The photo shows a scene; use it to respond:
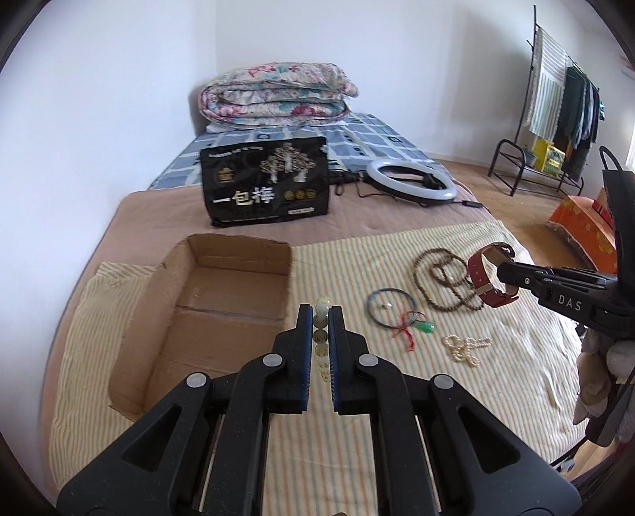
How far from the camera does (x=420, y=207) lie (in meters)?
0.53

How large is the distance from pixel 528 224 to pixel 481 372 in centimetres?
149.3

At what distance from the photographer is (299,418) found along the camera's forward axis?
8.35 inches

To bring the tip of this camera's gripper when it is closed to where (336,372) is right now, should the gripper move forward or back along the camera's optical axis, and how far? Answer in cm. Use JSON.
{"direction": "back", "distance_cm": 5.9}

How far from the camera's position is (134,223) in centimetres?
43.7

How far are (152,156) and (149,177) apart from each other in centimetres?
7.5

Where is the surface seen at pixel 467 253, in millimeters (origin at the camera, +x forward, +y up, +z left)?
(407, -6, -285)

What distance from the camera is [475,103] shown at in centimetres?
140.9

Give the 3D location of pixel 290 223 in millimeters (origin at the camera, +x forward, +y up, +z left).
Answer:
(460, 51, 53)

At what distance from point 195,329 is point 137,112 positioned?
0.67m

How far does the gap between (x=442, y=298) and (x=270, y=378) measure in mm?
335

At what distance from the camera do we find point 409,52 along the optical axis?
1175 millimetres

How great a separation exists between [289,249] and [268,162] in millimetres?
187

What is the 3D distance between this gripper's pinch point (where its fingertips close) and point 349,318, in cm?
19.0

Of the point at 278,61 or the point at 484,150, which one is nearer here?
the point at 278,61

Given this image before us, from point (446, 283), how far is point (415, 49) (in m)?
1.71

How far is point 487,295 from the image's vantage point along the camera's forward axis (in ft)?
0.54

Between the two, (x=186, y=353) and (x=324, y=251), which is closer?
(x=186, y=353)

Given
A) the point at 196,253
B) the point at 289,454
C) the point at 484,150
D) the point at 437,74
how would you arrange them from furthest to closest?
the point at 484,150 > the point at 437,74 > the point at 196,253 > the point at 289,454

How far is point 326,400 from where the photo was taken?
22.8cm

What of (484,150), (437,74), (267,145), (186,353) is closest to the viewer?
(186,353)

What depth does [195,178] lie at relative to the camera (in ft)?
2.08

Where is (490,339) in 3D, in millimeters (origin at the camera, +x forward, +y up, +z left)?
(278, -130, -252)

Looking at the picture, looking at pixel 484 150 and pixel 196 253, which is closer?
pixel 196 253

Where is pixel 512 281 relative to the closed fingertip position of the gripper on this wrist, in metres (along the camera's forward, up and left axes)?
(0.035, 0.007, -0.172)

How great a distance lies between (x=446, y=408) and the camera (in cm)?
4.8

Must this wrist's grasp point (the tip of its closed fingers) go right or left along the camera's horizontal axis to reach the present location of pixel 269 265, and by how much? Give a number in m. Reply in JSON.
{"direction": "left", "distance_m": 0.069}
